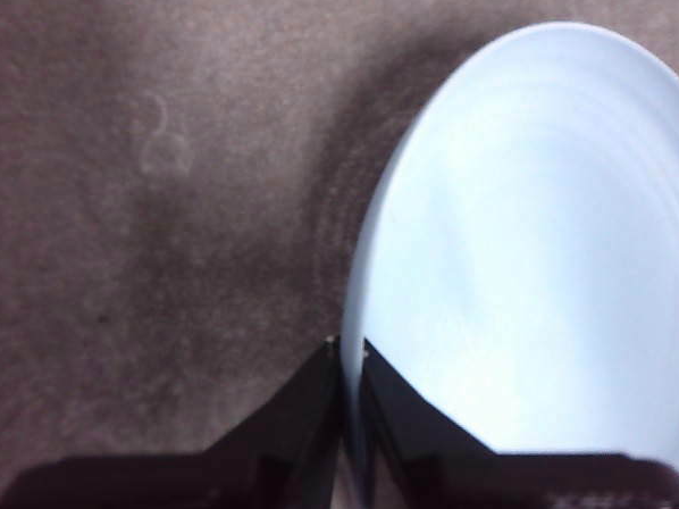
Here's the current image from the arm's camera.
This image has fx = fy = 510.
(1) Can you estimate how far the spot at (661, 186) is from the plate at (531, 272)? Measure in mm.
Solution: I'd say 77 mm.
(2) Can you estimate how far the spot at (479, 303) is from the spot at (634, 339)? Measure in mm.
Solution: I'd say 76 mm.
(3) Can you estimate how far the spot at (466, 232) is from the spot at (542, 291)? Measure in mm.
Solution: I'd say 39 mm.
(4) Can you estimate how far the spot at (401, 24) is from the spot at (584, 194)? Measure in mm.
Solution: I'd say 91 mm.
(5) From the viewpoint of this shot, is the plate at (531, 272) under 400 mm away?
Solution: yes
(6) For this image, determine the depth of the spot at (634, 339). Measure in mm.
Solution: Somewhere near 197 mm.
